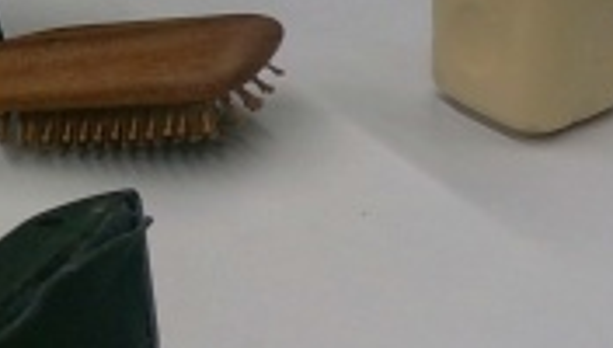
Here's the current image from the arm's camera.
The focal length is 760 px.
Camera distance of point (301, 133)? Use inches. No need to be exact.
14 in

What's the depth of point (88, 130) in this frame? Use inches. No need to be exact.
13 in

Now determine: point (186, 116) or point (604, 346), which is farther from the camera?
point (186, 116)

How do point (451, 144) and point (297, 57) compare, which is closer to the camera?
point (451, 144)

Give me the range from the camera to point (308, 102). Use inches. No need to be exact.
15 in

